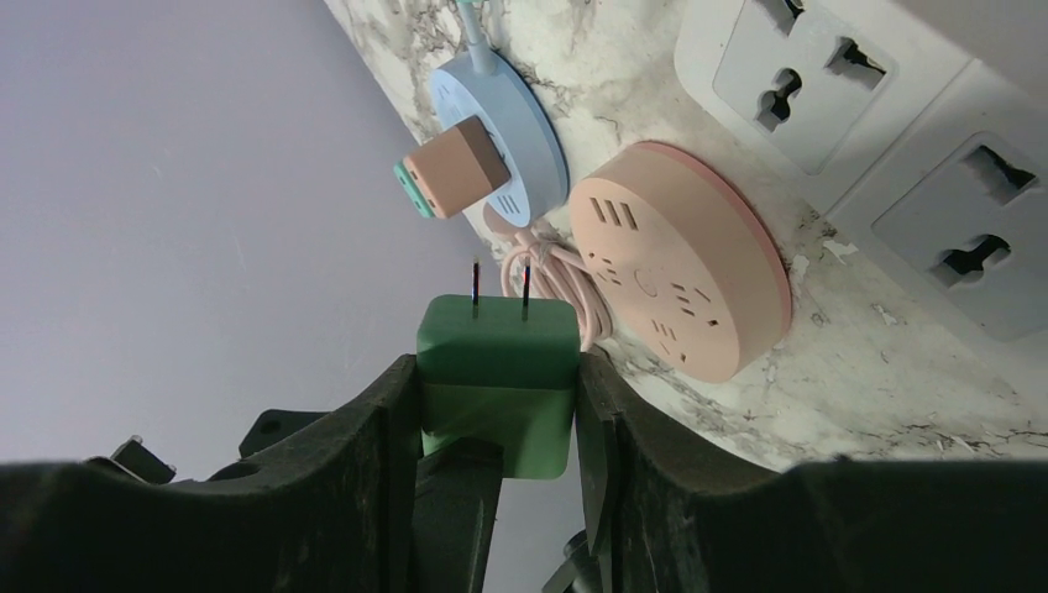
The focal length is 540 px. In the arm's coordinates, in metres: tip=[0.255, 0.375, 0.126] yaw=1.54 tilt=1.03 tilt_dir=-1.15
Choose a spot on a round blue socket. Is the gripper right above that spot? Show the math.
Round blue socket: at (509, 117)
Going straight down, the gripper lands at: (719, 223)
Error right in the picture ≈ -0.124 m
Error up in the picture ≈ -0.092 m (measured in the arm's xy plane; from this camera angle, the point appears above the landing spot)
Picture right, in the arm's axes = (cos(yaw), sin(yaw)) = (cos(1.54), sin(1.54)) = (0.031, 1.000)
Picture up, in the arm's axes = (-sin(yaw), cos(yaw)) = (-1.000, 0.031)
Move = error right × picture right + error up × picture up = -0.124 × (0.031, 1.000) + (-0.092) × (-1.000, 0.031) = (0.088, -0.127) m
New position = tip + move = (0.255, 0.375) + (0.088, -0.127) = (0.343, 0.248) m
Distance to move = √(0.088² + (-0.127)²) = 0.155 m
Lined up (within 0.02 m)? 0.155 ≥ 0.02, so no
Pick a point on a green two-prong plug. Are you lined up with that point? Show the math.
Green two-prong plug: at (499, 358)
Going straight down, the gripper lands at: (719, 223)
Error right in the picture ≈ 0.001 m
Error up in the picture ≈ 0.018 m (measured in the arm's xy plane; from this camera angle, the point appears below the landing spot)
Picture right, in the arm's axes = (cos(yaw), sin(yaw)) = (cos(1.54), sin(1.54)) = (0.031, 1.000)
Picture up, in the arm's axes = (-sin(yaw), cos(yaw)) = (-1.000, 0.031)
Move = error right × picture right + error up × picture up = 0.001 × (0.031, 1.000) + 0.018 × (-1.000, 0.031) = (-0.018, 0.002) m
New position = tip + move = (0.255, 0.375) + (-0.018, 0.002) = (0.237, 0.377) m
Distance to move = √((-0.018)² + 0.002²) = 0.018 m
Lined up (within 0.02 m)? 0.018 < 0.02, so yes
